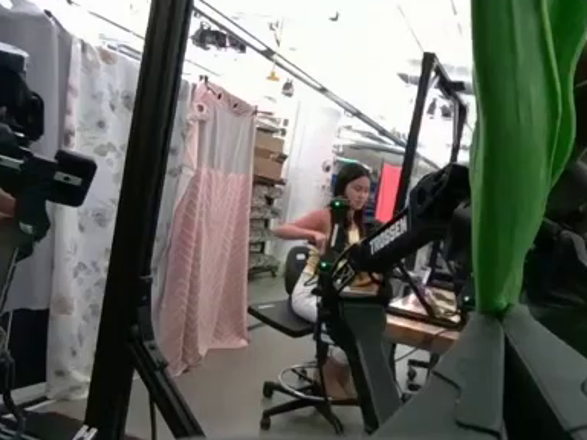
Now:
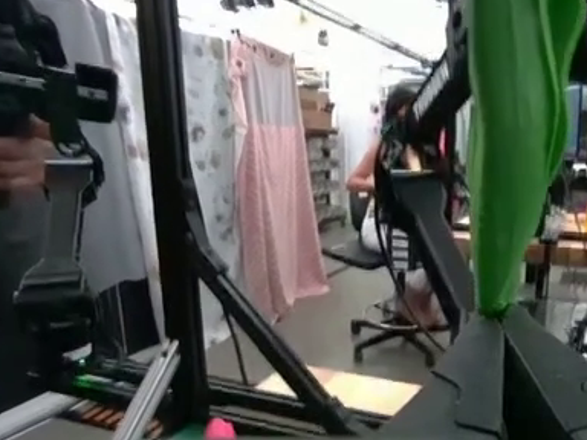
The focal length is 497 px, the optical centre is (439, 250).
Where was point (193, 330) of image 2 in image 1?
[116, 419]
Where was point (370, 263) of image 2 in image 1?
[297, 330]
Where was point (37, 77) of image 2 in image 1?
[16, 158]
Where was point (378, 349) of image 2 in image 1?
[288, 416]
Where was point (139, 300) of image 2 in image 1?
[34, 333]
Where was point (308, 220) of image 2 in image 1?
[238, 269]
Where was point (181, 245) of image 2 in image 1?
[126, 337]
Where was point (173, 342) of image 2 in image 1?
[91, 430]
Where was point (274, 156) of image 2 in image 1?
[217, 202]
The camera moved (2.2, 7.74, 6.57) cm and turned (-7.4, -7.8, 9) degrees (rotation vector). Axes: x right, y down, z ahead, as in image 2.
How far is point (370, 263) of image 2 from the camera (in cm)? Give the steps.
In image 1: (297, 330)
Lens distortion: small
With the camera's turn undone = (297, 330) rotated by (7.4, 7.8, -9) degrees = (378, 279)
Parallax in y = 279 - 263 = 16 px
Pixels from centre = 279 - 250 = 29 px
Depth = (focal length × move down - pixels from centre × move ahead) / parallax = (497 × 7.74 - 29 × 6.57) / 16 = (3846.78 - 190.53) / 16 = 3656.25 / 16 = 228.5 cm
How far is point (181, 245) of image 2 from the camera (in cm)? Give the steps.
In image 1: (126, 337)
Lens distortion: small
With the camera's turn undone = (126, 337) rotated by (7.4, 7.8, -9) degrees = (229, 307)
Parallax in y = 307 - 245 = 62 px
Pixels from centre = 307 - 250 = 57 px
Depth = (focal length × move down - pixels from centre × move ahead) / parallax = (497 × 7.74 - 57 × 6.57) / 62 = (3846.78 - 374.49) / 62 = 3472.29 / 62 = 56.0 cm
